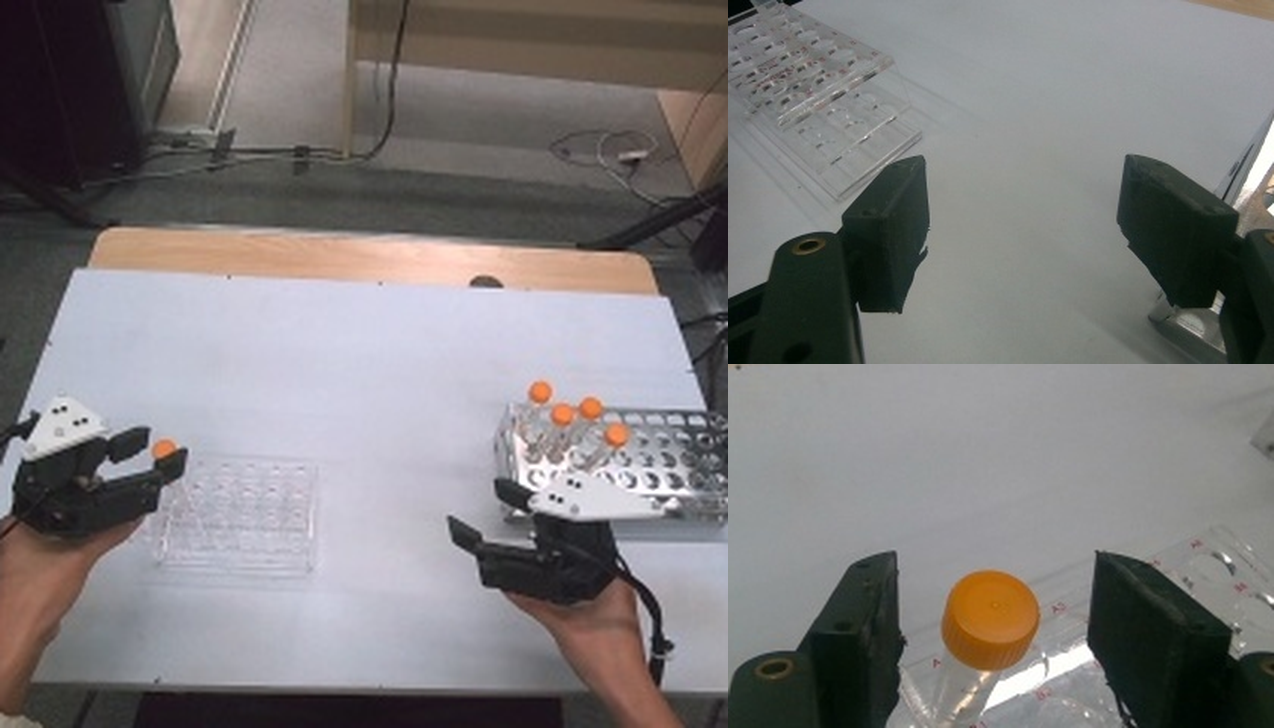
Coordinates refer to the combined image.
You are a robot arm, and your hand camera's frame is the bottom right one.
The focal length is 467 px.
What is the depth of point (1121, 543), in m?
0.287
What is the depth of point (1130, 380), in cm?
40.0
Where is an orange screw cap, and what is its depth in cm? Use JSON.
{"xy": [990, 620], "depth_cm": 10.1}
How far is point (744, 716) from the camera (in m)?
0.062
